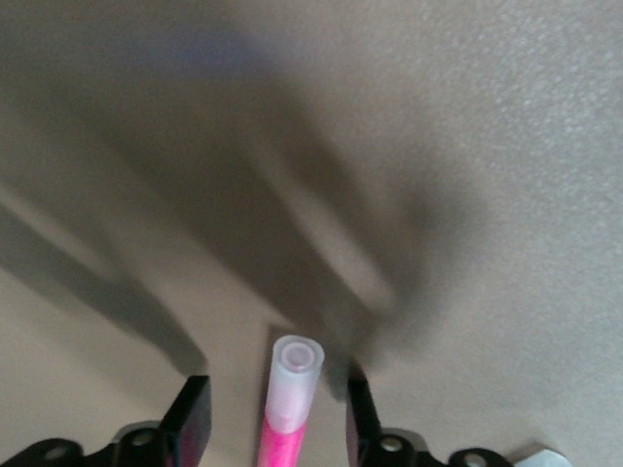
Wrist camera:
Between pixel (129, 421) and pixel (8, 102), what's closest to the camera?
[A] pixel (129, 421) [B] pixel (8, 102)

B

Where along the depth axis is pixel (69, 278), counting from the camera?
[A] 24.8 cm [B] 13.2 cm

B

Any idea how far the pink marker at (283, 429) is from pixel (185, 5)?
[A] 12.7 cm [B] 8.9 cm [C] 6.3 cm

A

